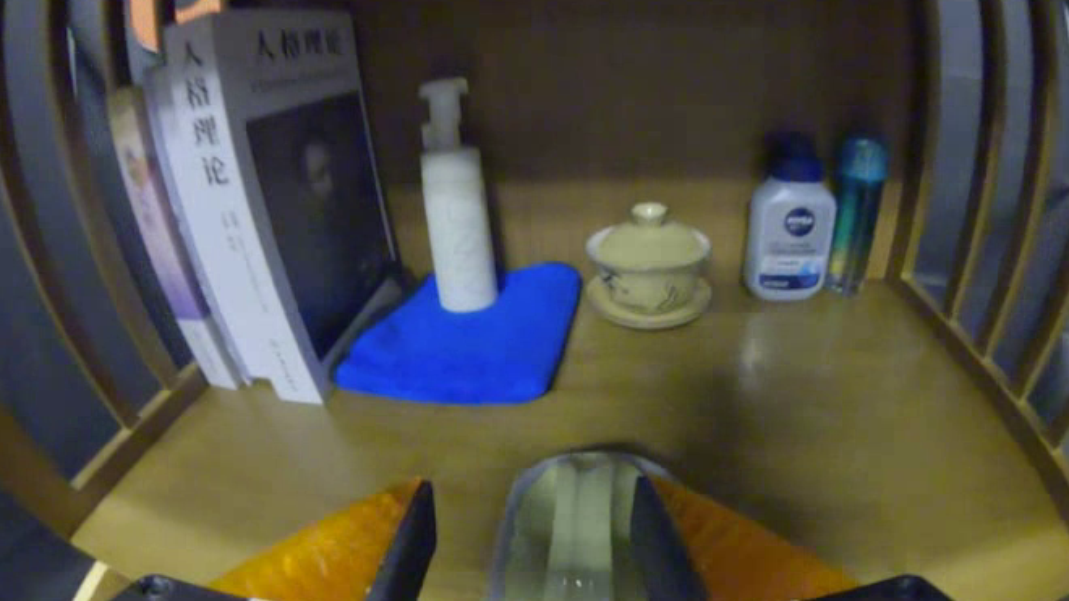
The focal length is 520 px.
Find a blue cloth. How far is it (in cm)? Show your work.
Pixel: (434, 357)
Edges: (346, 356), (570, 328)
Apparent span = √((570 − 346)² + (356 − 328)²) = 226 px
Real span ≈ 14.4 cm
Distance from the camera = focal length × real span / apparent span = 520 × 14.4 / 226 = 33.1 cm
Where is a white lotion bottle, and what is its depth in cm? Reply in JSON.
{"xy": [455, 195], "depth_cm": 34.7}
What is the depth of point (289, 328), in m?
0.269
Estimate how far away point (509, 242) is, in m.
0.410
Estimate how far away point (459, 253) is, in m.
0.361
